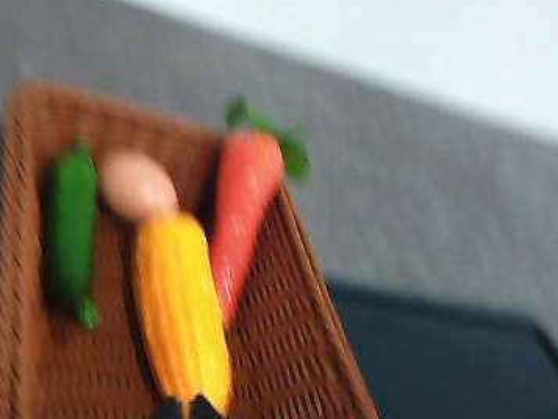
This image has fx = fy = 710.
Question: Once the photo is flipped left to right, which side of the frame holds the orange-yellow corn, right or left?
Answer: Right.

Question: Should a person facing the camera turn left to look at the orange-yellow corn?
Answer: No.

